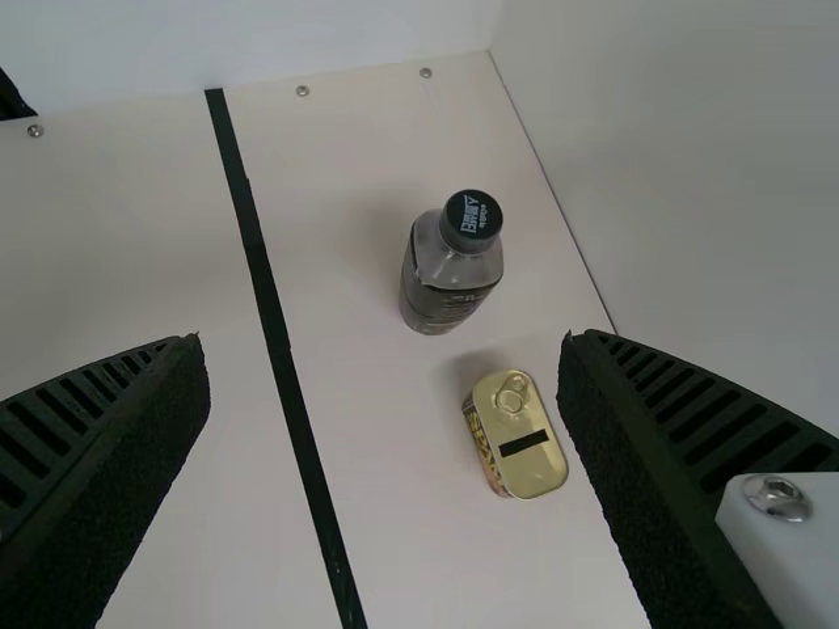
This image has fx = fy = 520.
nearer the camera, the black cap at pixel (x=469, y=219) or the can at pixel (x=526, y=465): black cap
